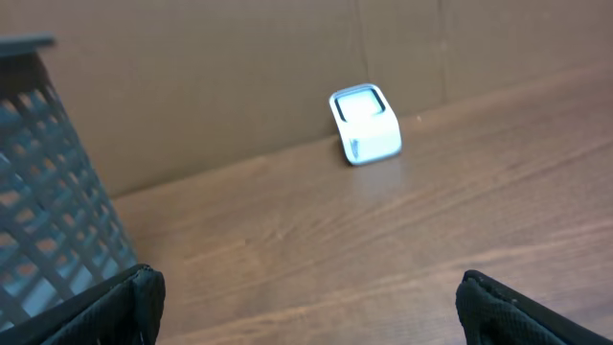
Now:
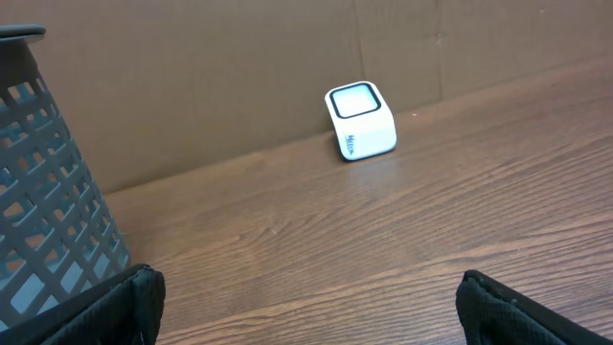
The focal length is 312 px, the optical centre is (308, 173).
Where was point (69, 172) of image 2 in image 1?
[78, 177]
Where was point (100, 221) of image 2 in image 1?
[108, 226]
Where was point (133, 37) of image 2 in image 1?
[140, 43]
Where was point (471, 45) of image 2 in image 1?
[476, 49]
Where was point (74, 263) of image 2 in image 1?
[83, 267]
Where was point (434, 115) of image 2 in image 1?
[439, 119]
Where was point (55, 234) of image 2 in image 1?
[64, 239]
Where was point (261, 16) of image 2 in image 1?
[267, 21]
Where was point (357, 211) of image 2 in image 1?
[363, 215]
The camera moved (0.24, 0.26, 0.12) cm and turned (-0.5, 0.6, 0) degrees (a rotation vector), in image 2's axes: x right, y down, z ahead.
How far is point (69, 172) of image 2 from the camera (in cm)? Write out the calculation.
In image 1: (78, 177)
Lens distortion: small
Corrected for the turn = (78, 177) rotated by (0.5, -0.6, 0) degrees = (73, 174)
Parallax in x = 73 - 69 = 4 px, too small to triangulate
Depth ≈ 28.5 cm
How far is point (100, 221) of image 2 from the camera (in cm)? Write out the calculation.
In image 1: (108, 226)
Lens distortion: small
Corrected for the turn = (108, 226) rotated by (0.5, -0.6, 0) degrees = (104, 224)
Parallax in x = 104 - 100 = 4 px, too small to triangulate
Depth ≈ 31.8 cm
